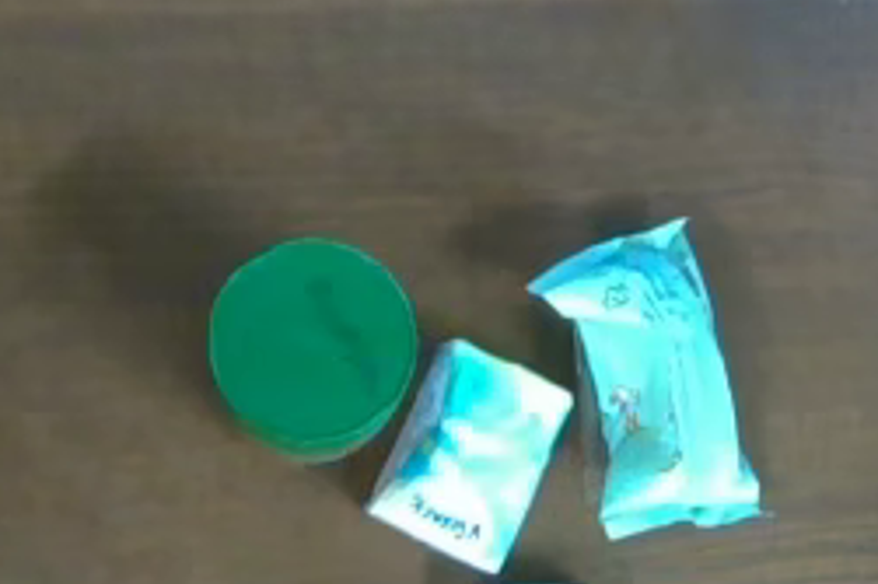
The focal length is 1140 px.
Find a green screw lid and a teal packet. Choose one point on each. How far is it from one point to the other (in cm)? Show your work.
Green screw lid: at (313, 333), depth ≈ 36.1 cm
Teal packet: at (624, 288), depth ≈ 42.0 cm
Gap across the image ≈ 10.5 cm
Depth gap = 42.0 - 36.1 = 5.9 cm
Total distance = √(gap across the image² + depth gap²) = √(10.5² + 5.9²) = 12.0 cm
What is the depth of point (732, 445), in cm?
42.5
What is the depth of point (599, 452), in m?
0.414
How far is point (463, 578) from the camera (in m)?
0.442
